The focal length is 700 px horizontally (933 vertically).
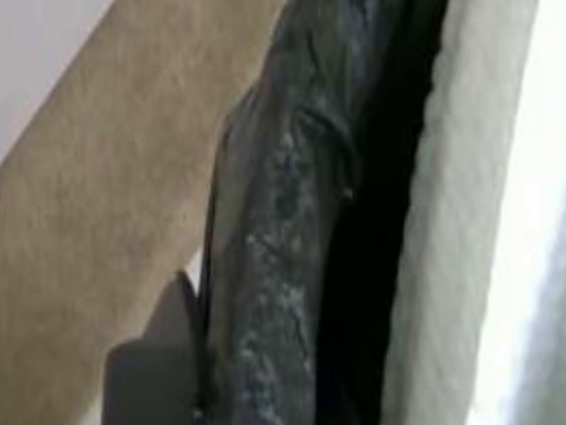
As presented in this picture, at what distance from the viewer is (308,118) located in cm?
12.7

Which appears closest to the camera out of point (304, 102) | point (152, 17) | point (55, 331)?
point (304, 102)

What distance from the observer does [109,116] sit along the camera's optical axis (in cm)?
61.4

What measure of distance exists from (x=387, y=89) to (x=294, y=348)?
5.1 cm

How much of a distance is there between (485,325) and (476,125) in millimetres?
28

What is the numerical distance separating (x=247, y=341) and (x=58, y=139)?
51.5cm

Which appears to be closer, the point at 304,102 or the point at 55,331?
the point at 304,102

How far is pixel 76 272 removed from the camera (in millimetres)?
539

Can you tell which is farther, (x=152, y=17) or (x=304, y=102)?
(x=152, y=17)

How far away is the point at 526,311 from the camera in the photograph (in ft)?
0.486

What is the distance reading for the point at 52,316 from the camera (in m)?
0.516

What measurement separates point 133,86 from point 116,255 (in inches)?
5.40

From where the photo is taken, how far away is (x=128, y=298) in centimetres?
54.5

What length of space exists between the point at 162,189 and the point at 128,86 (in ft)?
0.285

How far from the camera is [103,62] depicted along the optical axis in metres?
0.636

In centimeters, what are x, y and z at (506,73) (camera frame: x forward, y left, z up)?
(14.2, -4.0, 1.8)

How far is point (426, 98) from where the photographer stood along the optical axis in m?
0.150

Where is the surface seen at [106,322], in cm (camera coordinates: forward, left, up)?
(53.0, 13.7, -6.3)

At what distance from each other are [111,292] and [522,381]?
43.5cm

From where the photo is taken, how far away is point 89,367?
0.510 metres

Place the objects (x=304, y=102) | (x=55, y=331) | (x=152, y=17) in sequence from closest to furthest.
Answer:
(x=304, y=102) → (x=55, y=331) → (x=152, y=17)

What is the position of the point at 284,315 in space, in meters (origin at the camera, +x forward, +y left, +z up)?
(0.111, 0.000, -0.012)

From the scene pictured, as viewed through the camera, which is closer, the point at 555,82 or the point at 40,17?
the point at 555,82
